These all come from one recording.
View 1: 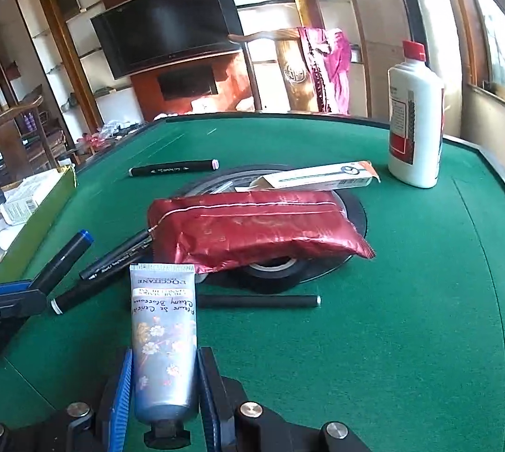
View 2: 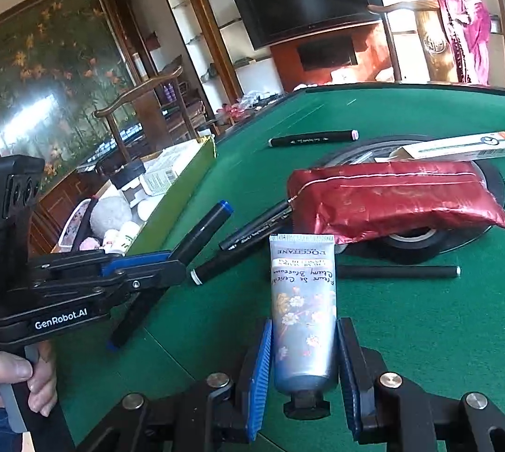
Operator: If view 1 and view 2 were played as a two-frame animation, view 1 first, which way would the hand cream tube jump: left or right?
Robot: Right.
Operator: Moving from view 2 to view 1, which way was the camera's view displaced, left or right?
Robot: Right.
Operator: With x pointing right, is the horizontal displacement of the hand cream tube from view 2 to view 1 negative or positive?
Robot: Negative.
